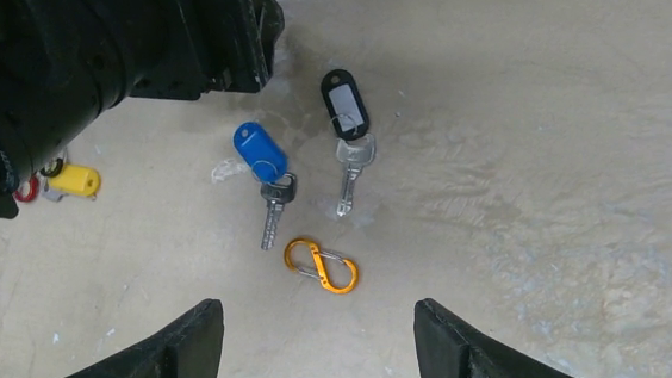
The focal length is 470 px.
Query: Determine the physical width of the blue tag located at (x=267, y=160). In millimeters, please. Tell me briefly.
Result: About 23 mm.
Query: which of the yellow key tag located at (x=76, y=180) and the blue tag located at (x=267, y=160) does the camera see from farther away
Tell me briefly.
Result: the yellow key tag
